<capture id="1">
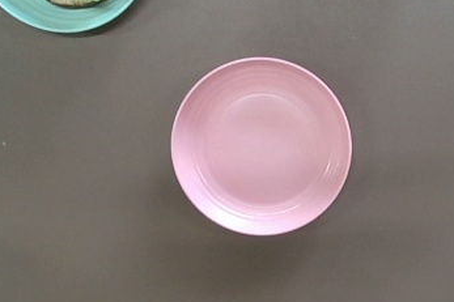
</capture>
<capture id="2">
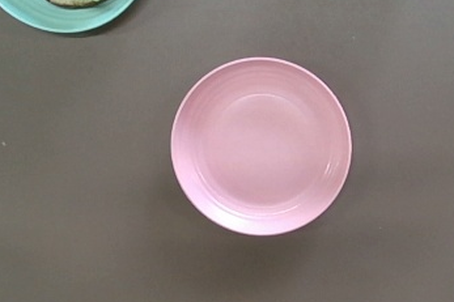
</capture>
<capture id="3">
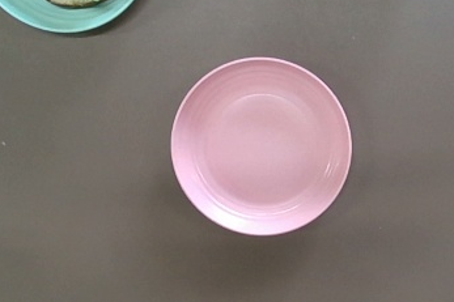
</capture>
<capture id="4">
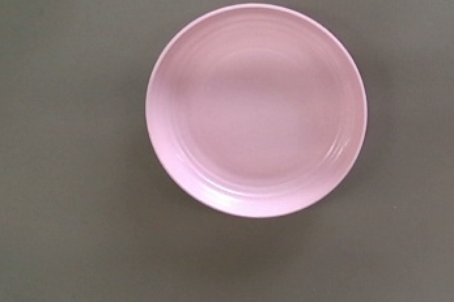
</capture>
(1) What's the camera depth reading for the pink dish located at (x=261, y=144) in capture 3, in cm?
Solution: approximately 57.7 cm
